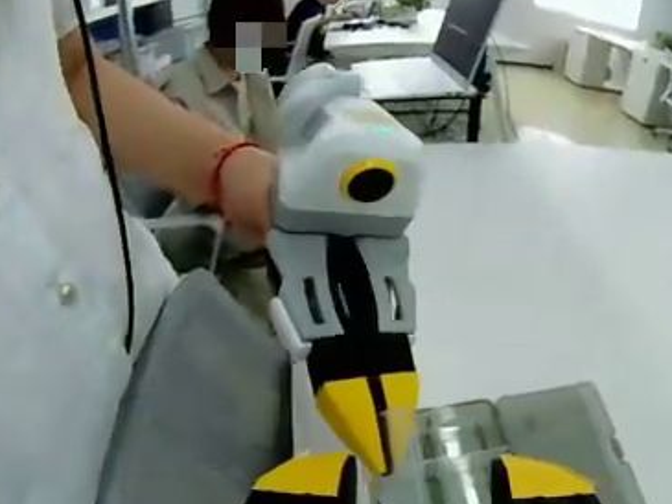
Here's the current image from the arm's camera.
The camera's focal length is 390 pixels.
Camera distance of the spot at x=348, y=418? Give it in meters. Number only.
0.159
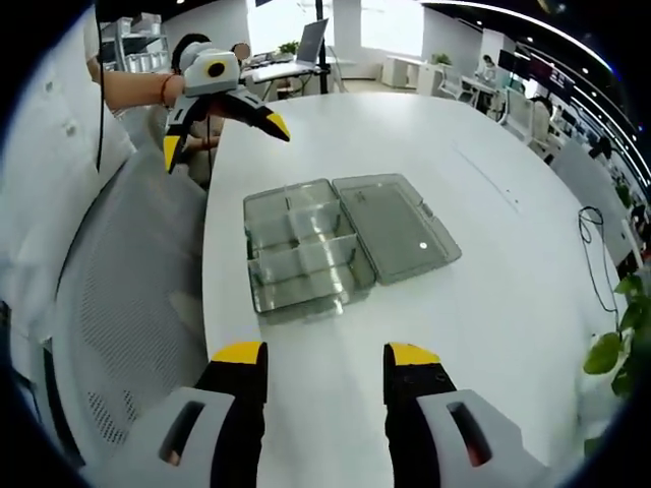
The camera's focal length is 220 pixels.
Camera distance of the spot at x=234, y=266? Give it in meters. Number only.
0.252
